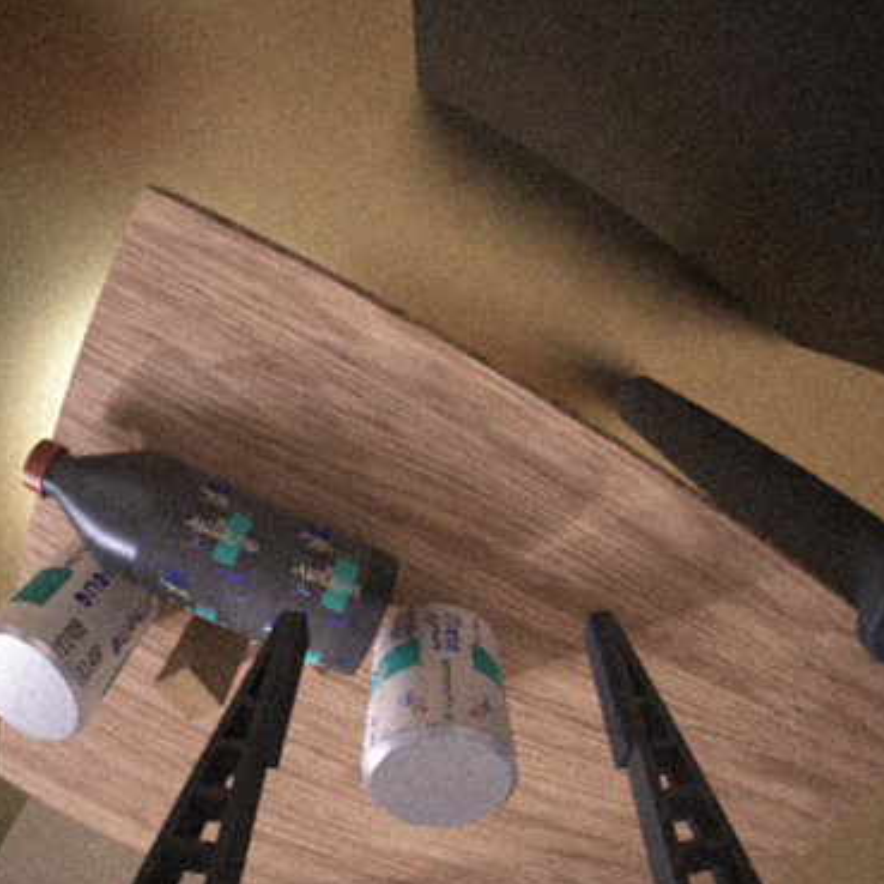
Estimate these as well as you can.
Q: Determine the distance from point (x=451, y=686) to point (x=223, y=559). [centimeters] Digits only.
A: 12.1
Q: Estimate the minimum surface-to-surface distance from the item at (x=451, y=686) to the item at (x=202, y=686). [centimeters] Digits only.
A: 7.2
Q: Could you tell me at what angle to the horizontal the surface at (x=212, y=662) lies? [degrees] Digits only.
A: 90
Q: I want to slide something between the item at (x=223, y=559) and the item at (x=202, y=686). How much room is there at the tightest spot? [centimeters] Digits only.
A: 0.6
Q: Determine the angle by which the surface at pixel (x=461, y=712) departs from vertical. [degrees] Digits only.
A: 0
